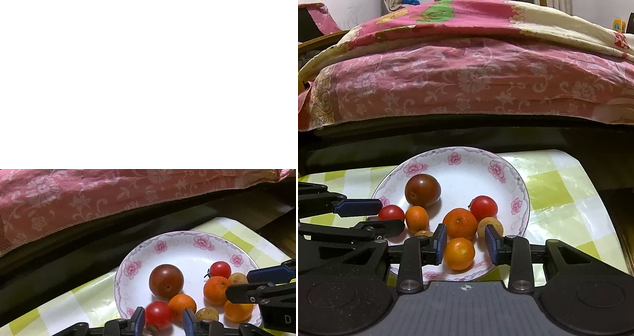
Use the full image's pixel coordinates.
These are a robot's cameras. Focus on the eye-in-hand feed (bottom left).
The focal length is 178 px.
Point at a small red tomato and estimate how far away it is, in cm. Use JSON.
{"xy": [158, 315], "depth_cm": 16.1}
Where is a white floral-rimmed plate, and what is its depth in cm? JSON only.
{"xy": [124, 276], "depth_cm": 21.0}
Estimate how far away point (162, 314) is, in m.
0.162
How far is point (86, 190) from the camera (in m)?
0.185
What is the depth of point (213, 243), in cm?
25.1
